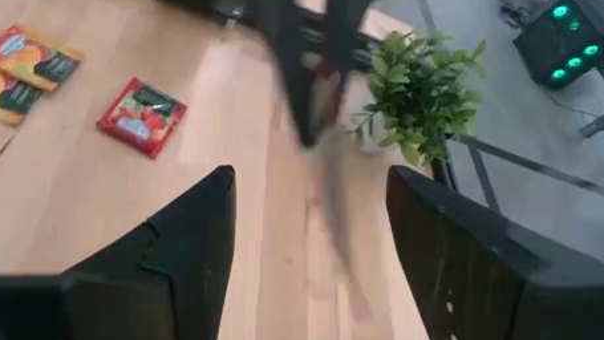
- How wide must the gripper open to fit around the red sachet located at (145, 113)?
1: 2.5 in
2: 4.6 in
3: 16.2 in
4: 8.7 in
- 1: 2.5 in
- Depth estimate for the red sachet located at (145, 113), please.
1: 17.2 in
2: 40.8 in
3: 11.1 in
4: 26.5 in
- 1: 17.2 in
